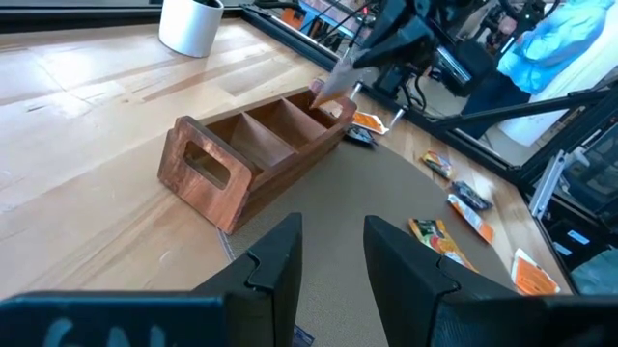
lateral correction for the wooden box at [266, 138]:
left by 5.0 cm
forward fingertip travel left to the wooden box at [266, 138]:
17.9 cm
